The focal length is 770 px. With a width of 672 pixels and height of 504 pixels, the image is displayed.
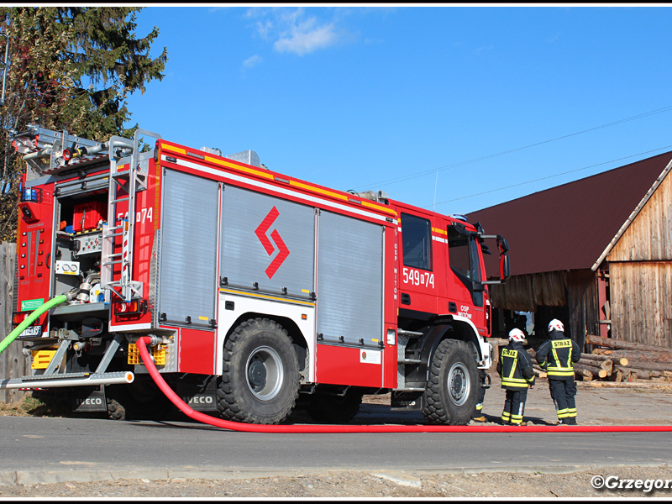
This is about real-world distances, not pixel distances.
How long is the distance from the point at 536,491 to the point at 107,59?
20.1 metres

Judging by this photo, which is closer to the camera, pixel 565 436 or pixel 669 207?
pixel 565 436

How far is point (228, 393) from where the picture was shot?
8.89m

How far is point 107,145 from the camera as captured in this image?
9.79 meters

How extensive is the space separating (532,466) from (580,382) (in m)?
17.3

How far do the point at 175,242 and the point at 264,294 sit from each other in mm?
1381

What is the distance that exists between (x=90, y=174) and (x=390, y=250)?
178 inches

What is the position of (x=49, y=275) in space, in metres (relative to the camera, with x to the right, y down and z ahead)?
(-3.60, 0.29, 9.66)

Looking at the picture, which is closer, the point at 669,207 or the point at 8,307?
the point at 8,307

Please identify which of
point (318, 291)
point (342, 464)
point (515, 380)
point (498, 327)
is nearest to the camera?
point (342, 464)

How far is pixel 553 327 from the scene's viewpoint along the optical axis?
45.3 feet

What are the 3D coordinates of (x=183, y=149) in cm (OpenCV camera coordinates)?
(-177, -119, 892)

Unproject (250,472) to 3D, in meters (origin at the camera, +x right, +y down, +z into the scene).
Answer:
(-0.61, 1.58, 5.50)

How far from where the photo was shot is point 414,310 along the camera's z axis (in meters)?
12.0

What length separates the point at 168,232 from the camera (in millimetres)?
8684

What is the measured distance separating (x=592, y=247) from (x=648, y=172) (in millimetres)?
3962

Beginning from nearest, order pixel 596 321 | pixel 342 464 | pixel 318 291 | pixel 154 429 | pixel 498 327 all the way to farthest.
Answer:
1. pixel 342 464
2. pixel 154 429
3. pixel 318 291
4. pixel 596 321
5. pixel 498 327

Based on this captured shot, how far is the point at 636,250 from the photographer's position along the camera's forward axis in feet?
85.2

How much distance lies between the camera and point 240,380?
899 cm

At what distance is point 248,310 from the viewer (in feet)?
30.5

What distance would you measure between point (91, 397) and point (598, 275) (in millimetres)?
19790

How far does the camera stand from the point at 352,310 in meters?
10.9

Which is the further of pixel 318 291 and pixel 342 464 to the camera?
pixel 318 291
